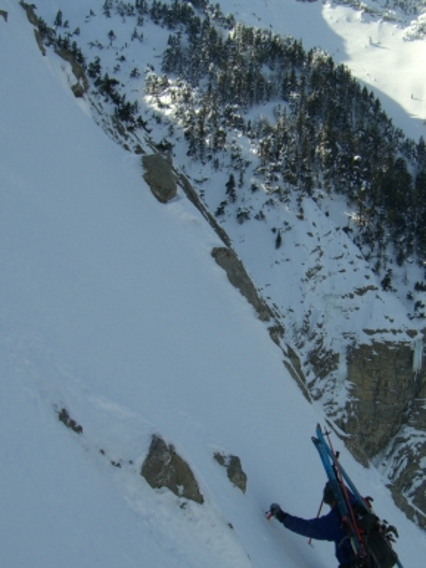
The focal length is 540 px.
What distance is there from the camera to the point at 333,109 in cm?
5913

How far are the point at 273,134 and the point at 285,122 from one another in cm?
288

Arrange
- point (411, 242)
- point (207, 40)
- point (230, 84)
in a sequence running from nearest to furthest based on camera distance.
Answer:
point (411, 242) → point (230, 84) → point (207, 40)

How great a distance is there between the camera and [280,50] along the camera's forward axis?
73.9m

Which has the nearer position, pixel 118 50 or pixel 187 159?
pixel 187 159

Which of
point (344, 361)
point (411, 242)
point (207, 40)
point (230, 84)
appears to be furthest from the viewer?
point (207, 40)

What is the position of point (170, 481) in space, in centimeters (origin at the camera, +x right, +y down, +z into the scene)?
(-55, 259, 708)

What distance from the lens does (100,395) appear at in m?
7.92

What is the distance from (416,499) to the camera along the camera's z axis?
112 ft

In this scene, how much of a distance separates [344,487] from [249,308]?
30.6ft

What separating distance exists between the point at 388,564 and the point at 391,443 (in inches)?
1160

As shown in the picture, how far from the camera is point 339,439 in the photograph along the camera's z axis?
16928 millimetres

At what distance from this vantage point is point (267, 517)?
28.4 ft

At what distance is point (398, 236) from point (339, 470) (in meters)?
38.8

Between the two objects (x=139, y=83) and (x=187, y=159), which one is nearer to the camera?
(x=187, y=159)

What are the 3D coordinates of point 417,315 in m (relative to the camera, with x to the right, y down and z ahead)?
(14.52, 2.24, 37.13)

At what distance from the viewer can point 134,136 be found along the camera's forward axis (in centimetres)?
3187

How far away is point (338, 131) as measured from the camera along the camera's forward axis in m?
55.6

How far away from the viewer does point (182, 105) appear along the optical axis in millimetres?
56694

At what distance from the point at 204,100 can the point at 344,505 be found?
2151 inches

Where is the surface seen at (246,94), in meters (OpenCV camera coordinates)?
(3.89, -21.41, 61.42)

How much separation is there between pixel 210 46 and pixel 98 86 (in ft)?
92.2

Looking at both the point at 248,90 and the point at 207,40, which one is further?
the point at 207,40
